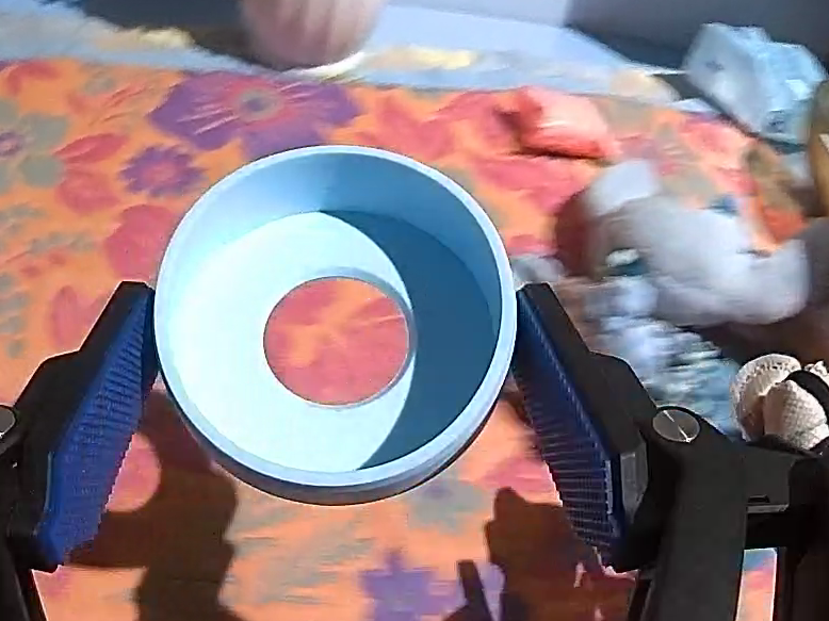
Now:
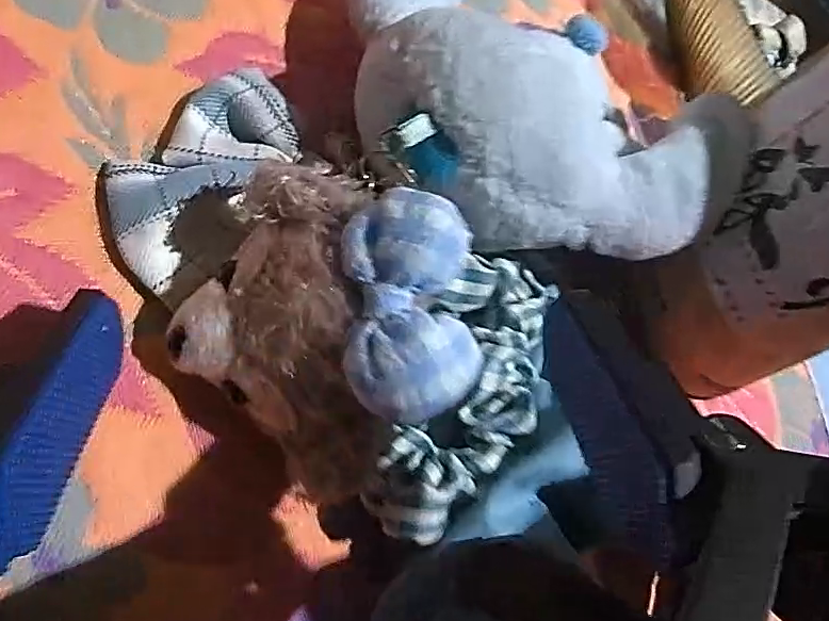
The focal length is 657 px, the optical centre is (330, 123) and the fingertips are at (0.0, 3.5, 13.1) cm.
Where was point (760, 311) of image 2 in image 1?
out of view
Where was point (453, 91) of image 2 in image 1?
[640, 237]
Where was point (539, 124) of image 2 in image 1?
[688, 245]
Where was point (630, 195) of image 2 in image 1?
[756, 284]
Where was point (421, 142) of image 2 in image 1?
[623, 263]
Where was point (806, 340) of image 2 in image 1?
out of view
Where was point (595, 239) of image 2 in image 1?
[734, 310]
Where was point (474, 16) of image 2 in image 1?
[658, 202]
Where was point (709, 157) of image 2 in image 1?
[808, 256]
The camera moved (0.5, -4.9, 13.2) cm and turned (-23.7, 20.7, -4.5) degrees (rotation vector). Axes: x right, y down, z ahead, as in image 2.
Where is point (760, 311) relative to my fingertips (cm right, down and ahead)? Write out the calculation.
In image 1: out of view, so can't triangulate
Depth ≈ 16.3 cm
Right of the camera ≈ 13.1 cm
Down from the camera ≈ 5.7 cm
From the fingertips = (right, down, depth) − fingertips = (13.1, 5.7, 16.3) − (0.0, 3.5, 13.1) = (13.1, 2.2, 3.2) cm
Would the fingertips close on that exact spot? no
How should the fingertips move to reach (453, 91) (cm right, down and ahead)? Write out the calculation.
In image 1: (640, 237)
Lens distortion: too large to triangulate
Depth ≈ 13.5 cm
Right of the camera = (x − centre x) × depth / focal length = (453 − 330) × 13.5 / 657 = 2.5 cm
Down from the camera = (y − centre y) × depth / focal length = (91 − 123) × 13.5 / 657 = -0.7 cm
From the fingertips = (right, down, depth) − fingertips = (2.5, -0.7, 13.5) − (0.0, 3.5, 13.1) = (2.5, -4.2, 0.4) cm
Would the fingertips close on that exact spot? no
